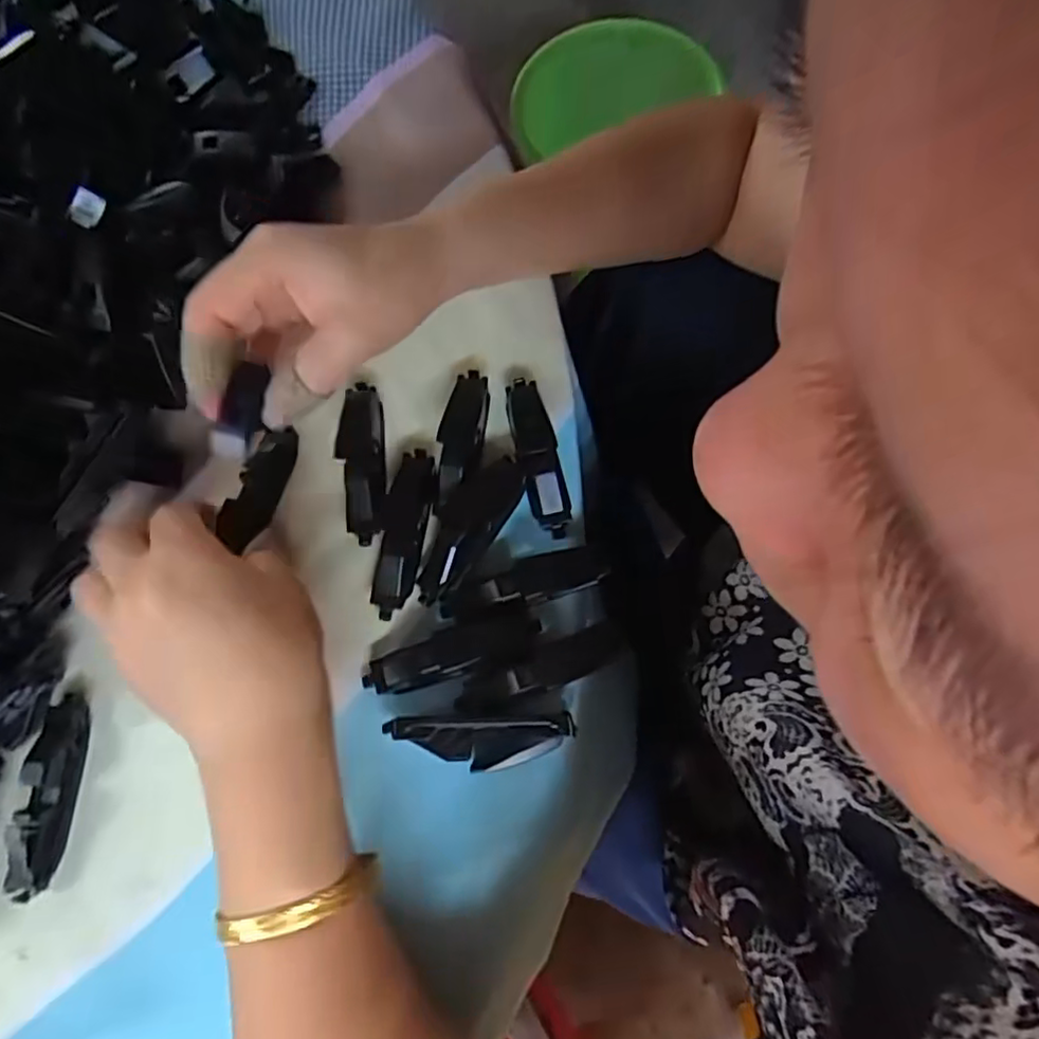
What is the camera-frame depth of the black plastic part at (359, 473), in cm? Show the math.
Edges: (357, 382), (365, 546)
Actual size across the view ≈ 7.9 cm
Size in pixels = sqrt((365 - 357)^2 + (546 - 382)^2) = 164 px
Focal length ≈ 670 px
Depth = focal length * actual size / size in pixels = 670 * 7.9 / 164 = 32.3 cm
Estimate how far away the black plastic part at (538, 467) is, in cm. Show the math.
Edges: (519, 377), (556, 538)
Actual size across the view ≈ 7.9 cm
Size in pixels = sqrt((556 - 519)^2 + (538 - 377)^2) = 165 px
Depth = focal length * actual size / size in pixels = 670 * 7.9 / 165 = 32.1 cm
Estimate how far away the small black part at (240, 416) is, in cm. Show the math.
Edges: (258, 362), (228, 458)
Actual size across the view ≈ 4.3 cm
Size in pixels = sqrt((258 - 228)^2 + (458 - 362)^2) = 101 px
Depth = focal length * actual size / size in pixels = 670 * 4.3 / 101 = 28.5 cm
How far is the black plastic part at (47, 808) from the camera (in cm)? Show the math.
Edges: (74, 687), (20, 904)
Actual size across the view ≈ 9.6 cm
Size in pixels = sqrt((74 - 20)^2 + (904 - 687)^2) = 224 px
Depth = focal length * actual size / size in pixels = 670 * 9.6 / 224 = 28.7 cm
